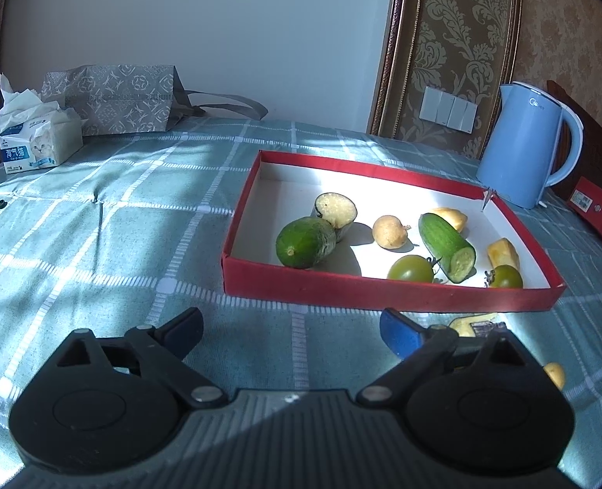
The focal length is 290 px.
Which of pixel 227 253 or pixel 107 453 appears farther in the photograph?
pixel 227 253

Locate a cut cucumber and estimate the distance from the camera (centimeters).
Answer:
[447, 246], 22.2 centimeters

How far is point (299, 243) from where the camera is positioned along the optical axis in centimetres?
15.9

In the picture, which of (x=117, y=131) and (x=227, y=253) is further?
(x=117, y=131)

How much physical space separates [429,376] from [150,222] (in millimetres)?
242

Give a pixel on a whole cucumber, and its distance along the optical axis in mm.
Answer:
(305, 242), 160 mm

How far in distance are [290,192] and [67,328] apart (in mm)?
247

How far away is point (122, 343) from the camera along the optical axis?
81 mm

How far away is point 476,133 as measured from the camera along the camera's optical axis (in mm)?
676

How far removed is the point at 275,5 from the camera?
51.5 cm

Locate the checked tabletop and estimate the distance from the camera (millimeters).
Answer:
(107,211), 237 millimeters

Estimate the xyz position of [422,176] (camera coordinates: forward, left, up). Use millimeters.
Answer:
(334, -153, 85)

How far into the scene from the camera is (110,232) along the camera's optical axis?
8.42 inches

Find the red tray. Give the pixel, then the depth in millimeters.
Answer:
[379,295], 180 millimeters

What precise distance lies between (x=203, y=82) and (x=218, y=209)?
54.6cm

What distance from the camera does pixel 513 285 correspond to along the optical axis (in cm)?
19.3

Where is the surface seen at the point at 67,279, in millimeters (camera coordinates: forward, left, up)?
(164, 175, -27)

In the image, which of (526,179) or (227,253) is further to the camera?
(526,179)

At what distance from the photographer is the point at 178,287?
0.179m

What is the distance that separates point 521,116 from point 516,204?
0.172m

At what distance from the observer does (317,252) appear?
0.168 meters
